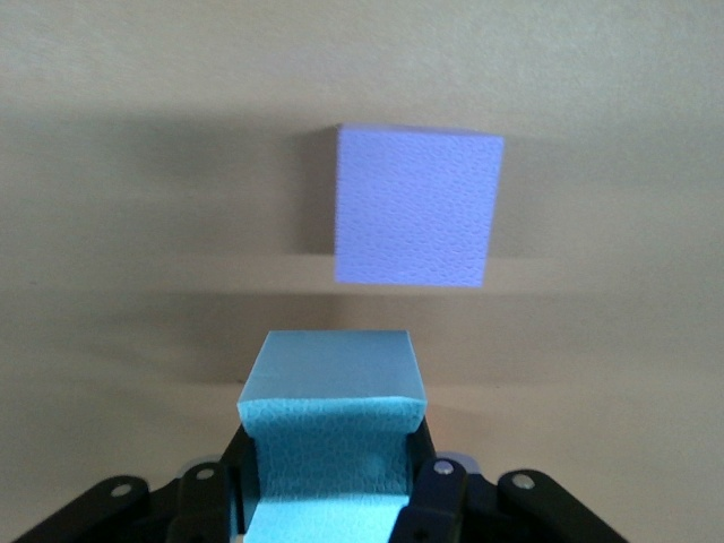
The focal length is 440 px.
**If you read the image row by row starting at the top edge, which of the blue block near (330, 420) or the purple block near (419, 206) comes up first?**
The purple block

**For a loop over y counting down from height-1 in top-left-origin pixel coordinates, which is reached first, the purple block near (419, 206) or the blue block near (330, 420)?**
The blue block

